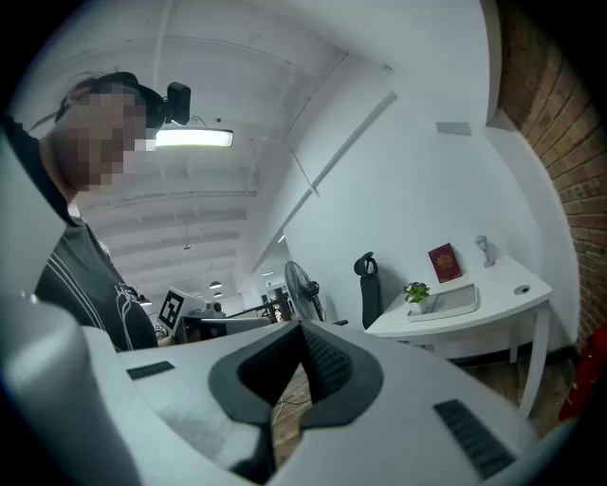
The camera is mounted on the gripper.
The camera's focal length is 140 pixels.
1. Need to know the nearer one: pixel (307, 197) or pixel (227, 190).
Between pixel (307, 197) and pixel (227, 190), the one more in the foreground is pixel (307, 197).
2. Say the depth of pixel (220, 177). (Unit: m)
Pixel (220, 177) is at a depth of 2.5 metres.
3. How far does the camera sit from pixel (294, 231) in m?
The camera sees pixel (294, 231) at a depth of 2.1 metres.
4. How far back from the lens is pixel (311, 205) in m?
Along the camera's viewing axis, pixel (311, 205) is 1.7 metres out.
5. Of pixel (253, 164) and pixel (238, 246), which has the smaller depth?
From the camera's viewpoint, the closer of pixel (253, 164) and pixel (238, 246) is pixel (253, 164).
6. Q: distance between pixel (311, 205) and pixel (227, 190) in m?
Pixel (311, 205) and pixel (227, 190) sit about 2.0 metres from each other.
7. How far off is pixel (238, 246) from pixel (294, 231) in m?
The distance of pixel (294, 231) from pixel (238, 246) is about 3.6 metres.
